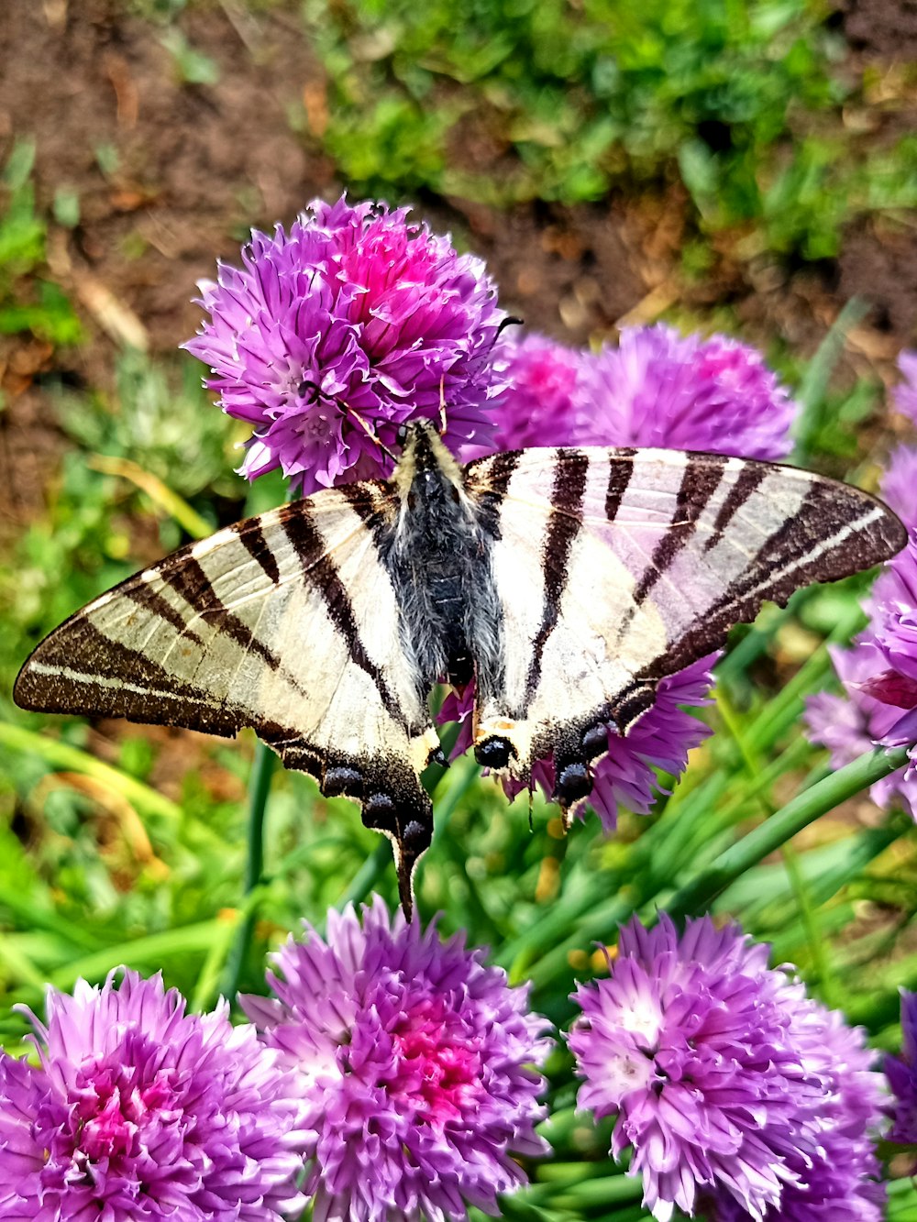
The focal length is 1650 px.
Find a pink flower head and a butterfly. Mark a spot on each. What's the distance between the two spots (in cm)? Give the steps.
Pink flower head: pixel (348, 340), depth ≈ 14.0 cm
Butterfly: pixel (460, 610), depth ≈ 14.5 cm
Gap in the image plane ≈ 2.5 cm
Depth gap = 14.5 - 14.0 = 0.5 cm
Distance = √(gap in the image plane² + depth gap²) = √(2.5² + 0.5²) = 2.5 cm
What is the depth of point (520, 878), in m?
0.203
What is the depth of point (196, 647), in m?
0.134
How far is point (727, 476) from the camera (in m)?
0.136
